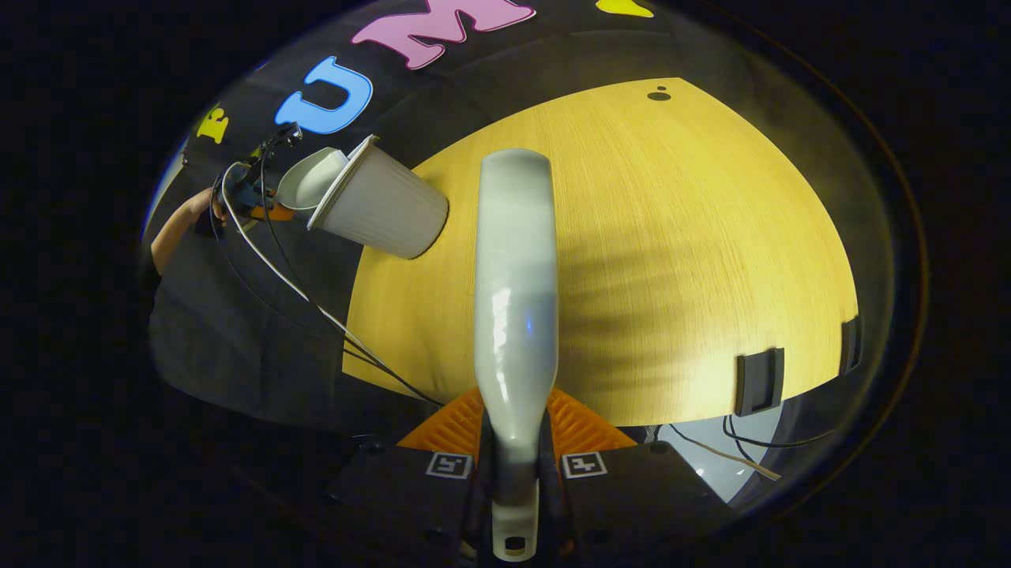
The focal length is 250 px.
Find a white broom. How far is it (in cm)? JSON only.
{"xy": [515, 300], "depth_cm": 9.4}
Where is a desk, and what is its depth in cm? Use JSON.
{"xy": [696, 260], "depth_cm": 23.6}
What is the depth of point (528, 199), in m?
0.098
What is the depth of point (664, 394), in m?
0.218
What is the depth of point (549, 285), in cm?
9.7
